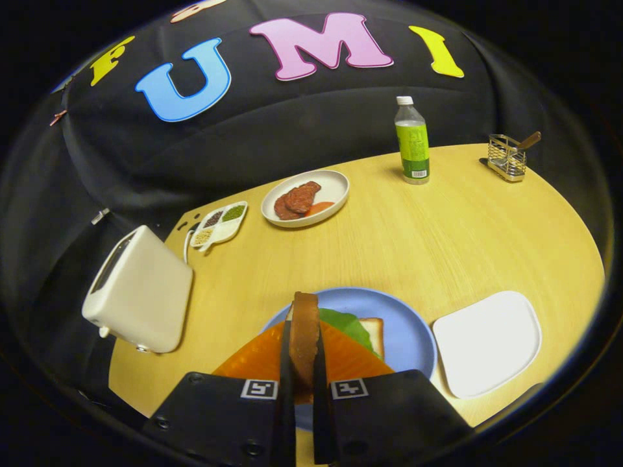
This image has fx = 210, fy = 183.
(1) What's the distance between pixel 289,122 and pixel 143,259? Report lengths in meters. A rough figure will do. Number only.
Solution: 0.53
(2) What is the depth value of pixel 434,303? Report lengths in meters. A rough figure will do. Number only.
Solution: 0.22
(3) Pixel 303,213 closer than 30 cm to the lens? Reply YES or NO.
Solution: NO.
